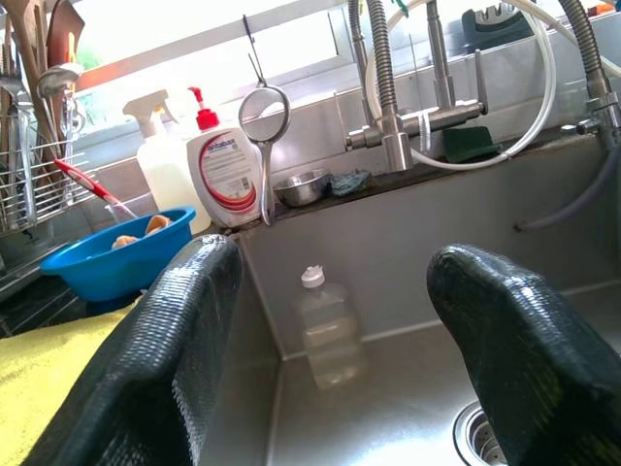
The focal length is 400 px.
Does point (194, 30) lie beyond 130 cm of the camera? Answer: No.
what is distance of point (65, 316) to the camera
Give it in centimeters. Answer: 38.5
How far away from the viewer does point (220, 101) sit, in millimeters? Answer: 559
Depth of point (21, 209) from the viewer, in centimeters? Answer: 42.8
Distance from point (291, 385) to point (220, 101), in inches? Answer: 16.5
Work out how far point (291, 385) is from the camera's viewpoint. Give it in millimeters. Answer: 545
